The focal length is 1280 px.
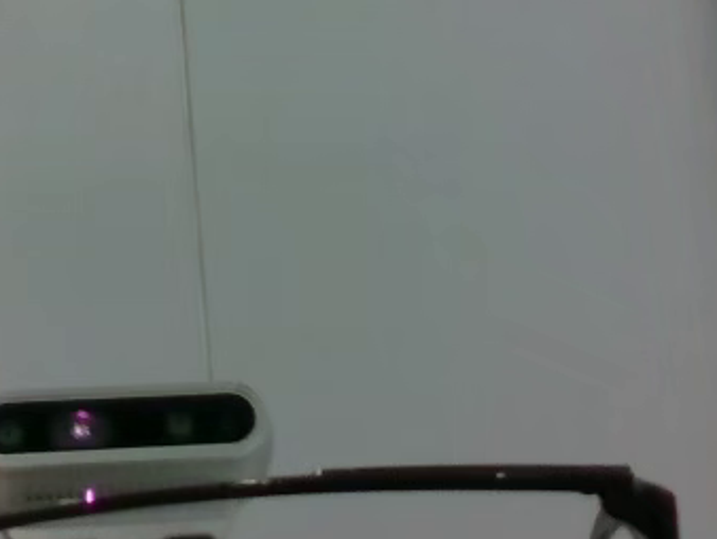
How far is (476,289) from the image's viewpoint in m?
0.86

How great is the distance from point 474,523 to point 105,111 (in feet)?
1.17

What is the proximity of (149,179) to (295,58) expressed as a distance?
0.420ft

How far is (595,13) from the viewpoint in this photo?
2.925 feet

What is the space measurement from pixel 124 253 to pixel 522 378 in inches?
10.82

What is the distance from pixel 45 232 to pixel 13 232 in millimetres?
20

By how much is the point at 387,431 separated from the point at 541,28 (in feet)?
0.96

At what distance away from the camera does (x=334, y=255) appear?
84.5 cm

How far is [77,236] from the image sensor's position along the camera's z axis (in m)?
0.81

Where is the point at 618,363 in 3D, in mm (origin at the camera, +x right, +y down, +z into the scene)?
(171, 62, 877)

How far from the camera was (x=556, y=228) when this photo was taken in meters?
0.88

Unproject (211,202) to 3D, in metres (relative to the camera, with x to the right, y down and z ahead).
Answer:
(-0.096, -0.044, 0.830)

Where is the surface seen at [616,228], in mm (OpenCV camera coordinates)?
(173, -28, 887)

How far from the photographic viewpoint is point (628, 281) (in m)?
0.89

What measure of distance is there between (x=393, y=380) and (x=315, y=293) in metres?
0.08

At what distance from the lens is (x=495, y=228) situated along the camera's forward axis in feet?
2.85

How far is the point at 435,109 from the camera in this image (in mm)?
869

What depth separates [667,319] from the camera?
0.89 metres
